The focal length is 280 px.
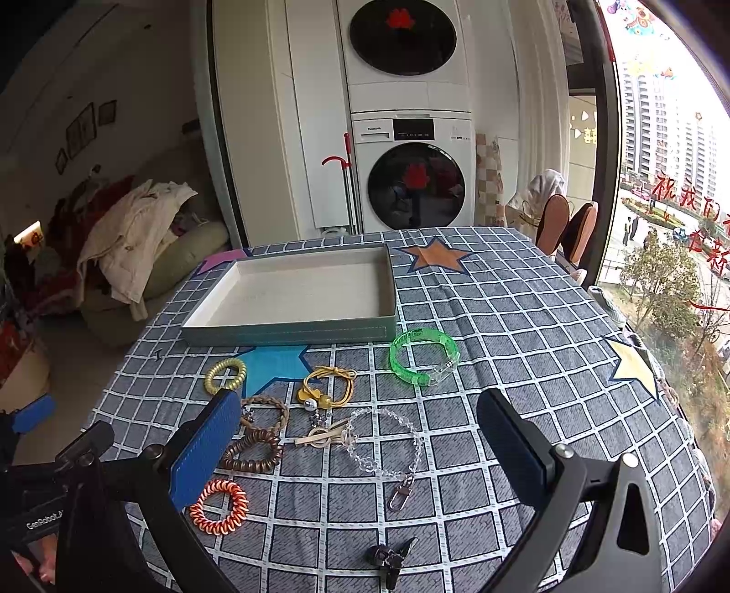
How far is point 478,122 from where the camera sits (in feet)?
3.71

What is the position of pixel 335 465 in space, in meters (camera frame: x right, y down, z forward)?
(-0.018, 0.126, 0.206)

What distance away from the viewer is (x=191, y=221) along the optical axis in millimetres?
1110

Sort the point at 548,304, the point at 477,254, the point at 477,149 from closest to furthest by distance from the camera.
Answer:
the point at 548,304 < the point at 477,254 < the point at 477,149

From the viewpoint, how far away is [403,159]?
1.20 m

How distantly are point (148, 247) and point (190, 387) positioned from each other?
0.97 metres

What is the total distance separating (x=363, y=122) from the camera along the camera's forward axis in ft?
3.64

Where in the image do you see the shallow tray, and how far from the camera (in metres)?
(291, 328), 0.316 metres

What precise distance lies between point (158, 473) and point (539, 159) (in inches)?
56.53

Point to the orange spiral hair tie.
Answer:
(219, 506)

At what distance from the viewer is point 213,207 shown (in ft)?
3.97

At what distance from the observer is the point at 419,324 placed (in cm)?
34.3

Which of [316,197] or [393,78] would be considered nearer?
[393,78]

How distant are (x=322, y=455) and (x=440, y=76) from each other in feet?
4.80

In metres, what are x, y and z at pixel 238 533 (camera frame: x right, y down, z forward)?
(-0.093, 0.173, 0.153)

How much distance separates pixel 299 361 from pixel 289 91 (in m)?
1.30

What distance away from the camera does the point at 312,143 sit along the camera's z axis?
121.4cm

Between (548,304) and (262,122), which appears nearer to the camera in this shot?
(548,304)

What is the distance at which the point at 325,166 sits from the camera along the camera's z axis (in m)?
1.28
